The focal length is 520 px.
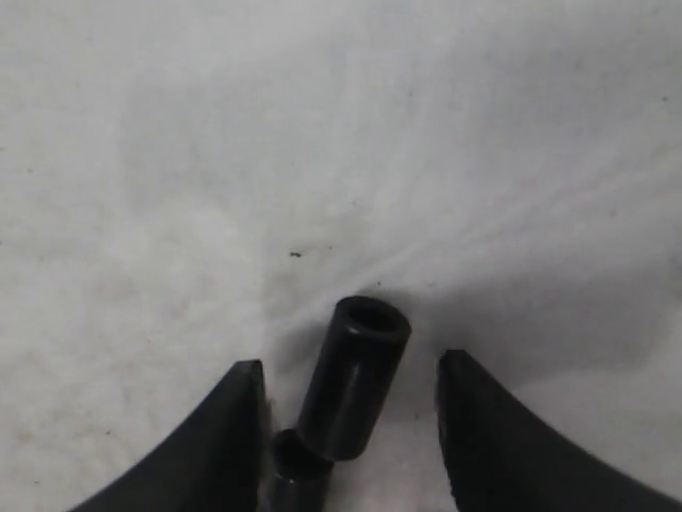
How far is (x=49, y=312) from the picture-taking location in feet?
0.435

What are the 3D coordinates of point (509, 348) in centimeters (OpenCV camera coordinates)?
(3.7, 2.6, 11.8)

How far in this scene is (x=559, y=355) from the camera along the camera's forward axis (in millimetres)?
116

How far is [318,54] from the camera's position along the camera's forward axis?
0.105 metres

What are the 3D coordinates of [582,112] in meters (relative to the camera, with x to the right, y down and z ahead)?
(0.045, -0.023, 0.101)

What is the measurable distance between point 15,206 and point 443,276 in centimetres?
10.2

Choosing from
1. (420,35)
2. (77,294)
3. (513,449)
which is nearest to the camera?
(513,449)

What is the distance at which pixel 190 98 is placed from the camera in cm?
11.1

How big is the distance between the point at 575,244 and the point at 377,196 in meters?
0.042

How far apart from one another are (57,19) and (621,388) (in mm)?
146

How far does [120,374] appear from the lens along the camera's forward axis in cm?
13.5

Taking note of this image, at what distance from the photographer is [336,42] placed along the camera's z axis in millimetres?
104

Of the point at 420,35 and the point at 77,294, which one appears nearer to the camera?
the point at 420,35

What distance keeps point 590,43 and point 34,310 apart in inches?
5.51

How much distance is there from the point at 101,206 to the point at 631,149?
11.4 centimetres

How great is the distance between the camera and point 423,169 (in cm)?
10.8

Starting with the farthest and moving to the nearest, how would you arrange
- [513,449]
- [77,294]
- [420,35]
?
[77,294], [420,35], [513,449]

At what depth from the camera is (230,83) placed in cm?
10.9

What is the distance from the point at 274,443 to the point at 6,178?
8.7 cm

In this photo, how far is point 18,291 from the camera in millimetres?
132

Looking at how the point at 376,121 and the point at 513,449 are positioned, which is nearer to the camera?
the point at 513,449

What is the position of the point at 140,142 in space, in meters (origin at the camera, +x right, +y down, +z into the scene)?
(-0.045, -0.020, 0.116)
